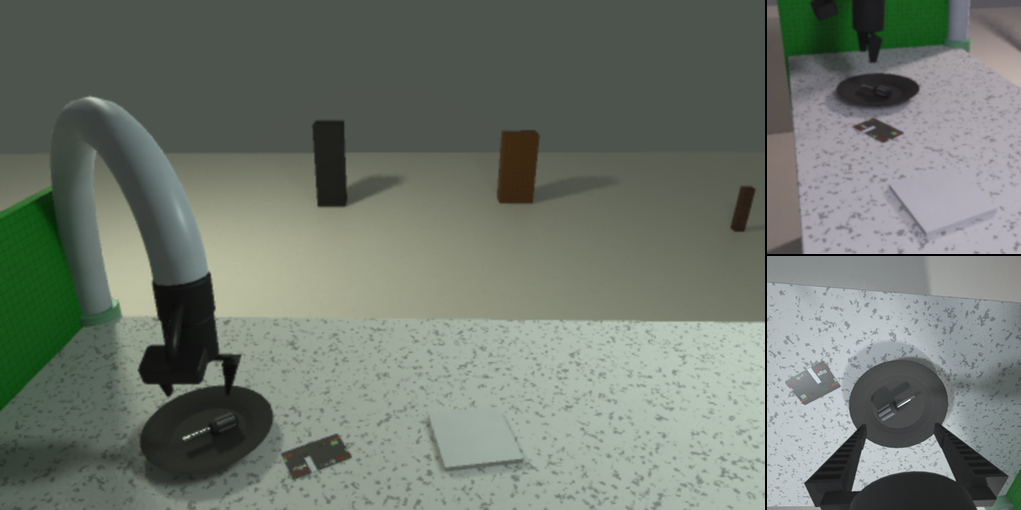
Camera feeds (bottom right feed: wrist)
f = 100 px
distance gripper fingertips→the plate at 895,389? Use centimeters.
Approximately 8.9 cm.

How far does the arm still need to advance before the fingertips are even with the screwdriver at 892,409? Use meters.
Still 0.066 m.

